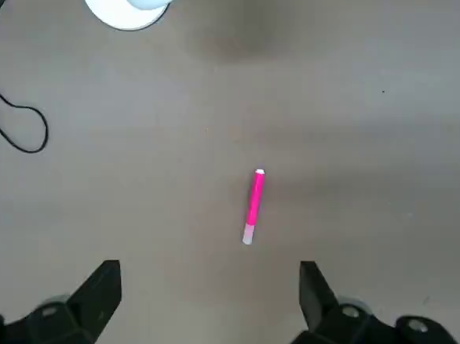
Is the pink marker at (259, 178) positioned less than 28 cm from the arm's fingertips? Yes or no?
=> No
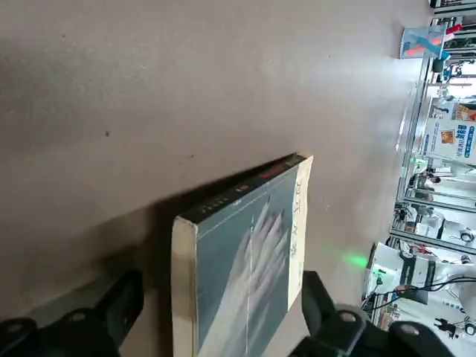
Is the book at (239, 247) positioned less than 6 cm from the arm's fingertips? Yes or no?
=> Yes
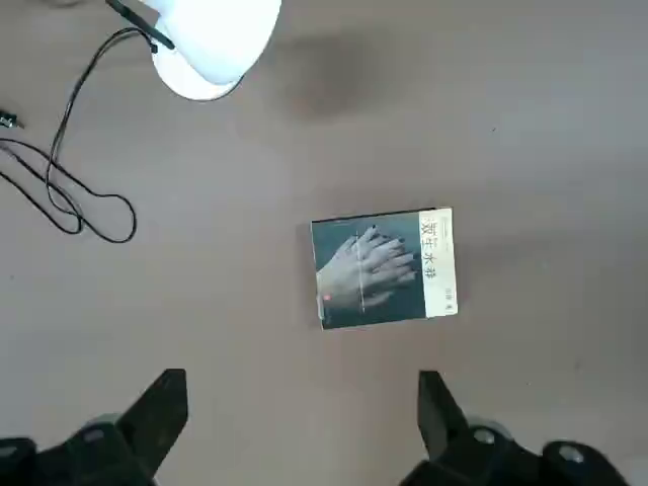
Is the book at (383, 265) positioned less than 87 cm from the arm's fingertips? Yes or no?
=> Yes
